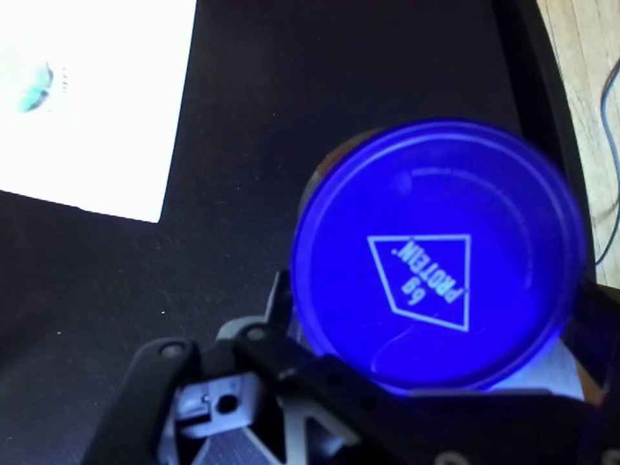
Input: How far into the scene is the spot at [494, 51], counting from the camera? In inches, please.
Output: around 13.6 in
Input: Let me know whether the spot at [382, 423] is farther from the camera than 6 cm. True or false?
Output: true
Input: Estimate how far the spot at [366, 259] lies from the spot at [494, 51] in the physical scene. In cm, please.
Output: around 27.8 cm
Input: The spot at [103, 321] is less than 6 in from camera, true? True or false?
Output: false
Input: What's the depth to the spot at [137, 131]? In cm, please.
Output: around 32.3 cm
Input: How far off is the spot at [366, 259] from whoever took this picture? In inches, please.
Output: around 5.5 in
